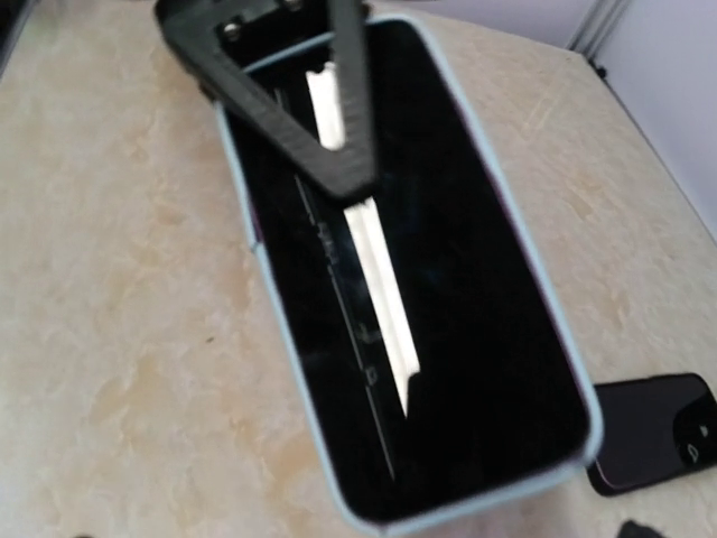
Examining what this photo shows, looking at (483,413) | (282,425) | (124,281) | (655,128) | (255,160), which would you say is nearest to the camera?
(483,413)

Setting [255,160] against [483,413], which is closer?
[483,413]

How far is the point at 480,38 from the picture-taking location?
69.2 centimetres

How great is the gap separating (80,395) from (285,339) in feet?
0.564

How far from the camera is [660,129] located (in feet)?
2.225

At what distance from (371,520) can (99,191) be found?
300 mm

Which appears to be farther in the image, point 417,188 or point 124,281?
point 124,281

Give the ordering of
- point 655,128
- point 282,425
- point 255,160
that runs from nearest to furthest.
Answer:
point 255,160, point 282,425, point 655,128

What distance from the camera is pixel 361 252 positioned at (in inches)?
6.47

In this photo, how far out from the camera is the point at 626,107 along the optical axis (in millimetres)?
741

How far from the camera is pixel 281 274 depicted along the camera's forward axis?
16.4cm

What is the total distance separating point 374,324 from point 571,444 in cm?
6.2

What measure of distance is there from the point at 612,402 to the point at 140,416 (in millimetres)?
301

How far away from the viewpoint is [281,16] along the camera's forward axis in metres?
0.165

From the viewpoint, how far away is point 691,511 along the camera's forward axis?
1.128 feet

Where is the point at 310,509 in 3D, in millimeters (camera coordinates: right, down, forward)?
(-21, 121, 275)

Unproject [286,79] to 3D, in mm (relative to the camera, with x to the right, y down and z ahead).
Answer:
(-22, -62, 180)

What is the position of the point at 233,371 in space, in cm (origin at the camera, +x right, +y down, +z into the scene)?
(-6.6, 5.6, 31.0)

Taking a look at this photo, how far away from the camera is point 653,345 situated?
43.3 cm

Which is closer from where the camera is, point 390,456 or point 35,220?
point 390,456

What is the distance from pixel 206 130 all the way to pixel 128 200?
9.6 cm

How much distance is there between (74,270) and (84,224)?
0.037 m

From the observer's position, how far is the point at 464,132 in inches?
6.53
